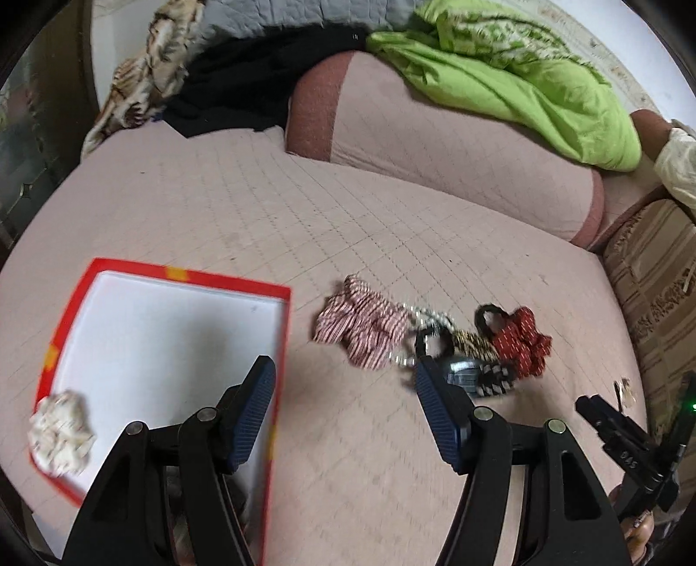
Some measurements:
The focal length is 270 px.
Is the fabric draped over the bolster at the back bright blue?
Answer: No, it is bright green.
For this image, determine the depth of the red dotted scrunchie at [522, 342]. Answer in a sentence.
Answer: The camera is separated from the red dotted scrunchie at [522, 342] by 0.255 meters.
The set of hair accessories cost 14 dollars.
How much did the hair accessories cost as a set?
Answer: The set cost 14 dollars.
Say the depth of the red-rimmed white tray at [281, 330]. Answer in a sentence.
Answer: The distance from the camera to the red-rimmed white tray at [281, 330] is 0.239 meters.
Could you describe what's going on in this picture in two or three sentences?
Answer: A group of scrunchies and other hair accessories lies on a pale pink quilted surface, next to a white tray-like box with a red rim that holds a cream scrunchie. Black gripper fingers reach in from the bottom edge, and another dark gripper-like device is held at the right. Behind them are a pink bolster and some heaped fabrics, including a bright green one.
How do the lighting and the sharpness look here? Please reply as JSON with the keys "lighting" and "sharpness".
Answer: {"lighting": "moderate indoor light with soft shadows", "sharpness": "fairly clear overall, slightly soft in fine detail"}
